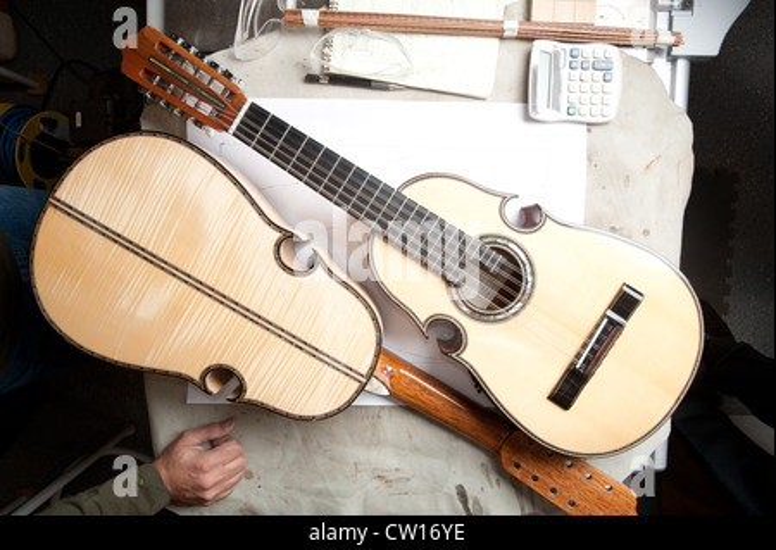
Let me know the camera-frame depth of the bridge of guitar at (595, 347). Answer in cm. 72.5 centimetres
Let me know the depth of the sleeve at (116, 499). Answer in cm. 79.2 centimetres
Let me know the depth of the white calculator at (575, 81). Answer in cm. 77.1 centimetres
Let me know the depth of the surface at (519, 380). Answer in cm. 73.7 centimetres
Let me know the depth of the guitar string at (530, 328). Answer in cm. 73.4 centimetres
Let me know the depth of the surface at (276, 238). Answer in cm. 69.4 centimetres
